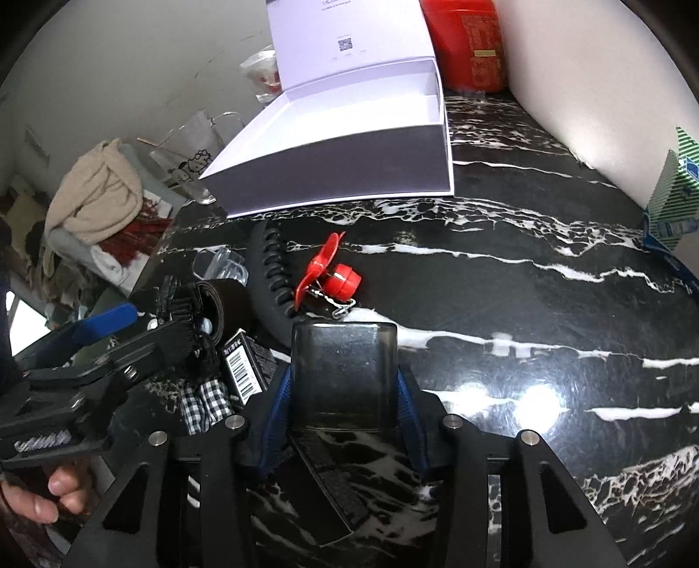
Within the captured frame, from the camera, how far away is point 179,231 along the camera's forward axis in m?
0.307

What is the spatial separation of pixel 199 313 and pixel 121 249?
81.0 centimetres

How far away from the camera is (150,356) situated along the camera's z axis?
10.3 cm

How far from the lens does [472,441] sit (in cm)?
6.2

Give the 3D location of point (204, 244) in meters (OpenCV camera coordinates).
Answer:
(-0.152, -0.059, 0.260)

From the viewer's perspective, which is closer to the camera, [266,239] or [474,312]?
[474,312]

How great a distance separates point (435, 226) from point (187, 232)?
0.292 meters

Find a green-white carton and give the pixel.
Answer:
(673, 196)

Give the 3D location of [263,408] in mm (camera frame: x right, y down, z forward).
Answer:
(-27, 37, 82)

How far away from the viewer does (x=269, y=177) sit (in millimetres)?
202

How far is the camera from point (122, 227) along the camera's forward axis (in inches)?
24.58

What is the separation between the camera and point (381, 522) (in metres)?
0.093

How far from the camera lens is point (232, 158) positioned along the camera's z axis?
250mm

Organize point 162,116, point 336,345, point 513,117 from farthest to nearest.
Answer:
point 162,116, point 513,117, point 336,345

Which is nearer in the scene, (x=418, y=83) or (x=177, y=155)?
(x=177, y=155)

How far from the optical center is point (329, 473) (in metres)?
0.101

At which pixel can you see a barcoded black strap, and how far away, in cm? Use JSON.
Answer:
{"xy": [245, 372], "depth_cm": 12.9}

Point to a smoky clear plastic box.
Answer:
[343,369]

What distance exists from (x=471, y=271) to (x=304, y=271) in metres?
0.110

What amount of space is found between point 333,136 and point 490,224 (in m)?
0.119
